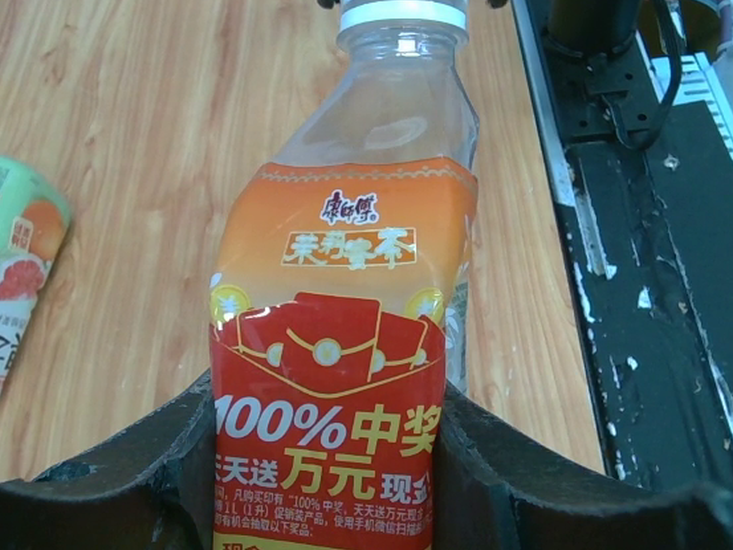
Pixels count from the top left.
Can you tell how far the point at (679,406) is from the camera? Reply in plain English.
Answer:
Roughly 13.1 inches.
So how much further back is the point at (652,231) than the point at (423,400), then? Reply in plain English.
Answer:
11.4 inches farther.
How far is the point at (679,406) away from the point at (96,301)? Reply in plain English.
Answer:
About 15.3 inches apart.
What's the camera depth reading for the point at (398,528)? Reply in plain English.
Answer:
That's 3.7 inches.
What distance separates the point at (96,301) from the camera? Reply in plain English.
Answer:
Estimated at 16.1 inches.
Give me the range from the camera to the point at (541,375). Reply in plain English.
Answer:
I'd say 13.7 inches.
Depth of the point at (154,373) from the viewer? Reply in plain English.
Answer:
About 14.8 inches from the camera.
